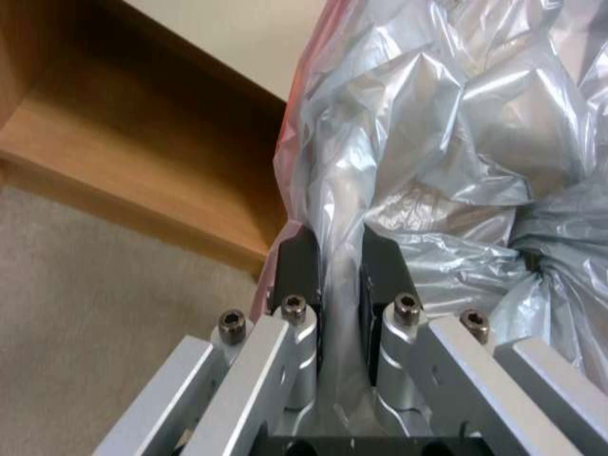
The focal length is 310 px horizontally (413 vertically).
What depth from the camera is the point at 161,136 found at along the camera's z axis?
0.492m

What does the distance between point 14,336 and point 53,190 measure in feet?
0.484

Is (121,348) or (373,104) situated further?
(121,348)

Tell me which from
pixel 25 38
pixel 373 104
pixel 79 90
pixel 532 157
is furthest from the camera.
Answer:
pixel 79 90

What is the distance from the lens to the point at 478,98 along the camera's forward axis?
0.517 feet

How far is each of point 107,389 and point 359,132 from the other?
1.306 ft

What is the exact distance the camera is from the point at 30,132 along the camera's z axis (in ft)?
1.267

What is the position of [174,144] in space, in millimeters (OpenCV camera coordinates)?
(-210, -105, 499)

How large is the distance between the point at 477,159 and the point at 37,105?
51.7 cm

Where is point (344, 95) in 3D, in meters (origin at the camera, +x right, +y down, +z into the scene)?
(0.017, -0.044, 0.133)

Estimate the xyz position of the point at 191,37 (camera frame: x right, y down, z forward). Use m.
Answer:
(-0.104, -0.135, 0.285)

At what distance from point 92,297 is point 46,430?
0.123m

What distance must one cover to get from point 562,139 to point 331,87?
0.127m

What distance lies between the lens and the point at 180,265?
0.489 metres

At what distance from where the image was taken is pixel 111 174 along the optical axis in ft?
1.379

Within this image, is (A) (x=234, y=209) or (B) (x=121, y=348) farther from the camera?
(A) (x=234, y=209)

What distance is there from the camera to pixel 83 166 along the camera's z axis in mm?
405

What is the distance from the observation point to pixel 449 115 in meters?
0.151

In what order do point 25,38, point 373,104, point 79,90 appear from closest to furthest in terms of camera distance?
point 373,104 < point 25,38 < point 79,90

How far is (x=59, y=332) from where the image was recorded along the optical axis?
0.373 m

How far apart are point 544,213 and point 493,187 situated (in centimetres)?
3.5

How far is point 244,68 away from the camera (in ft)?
0.999
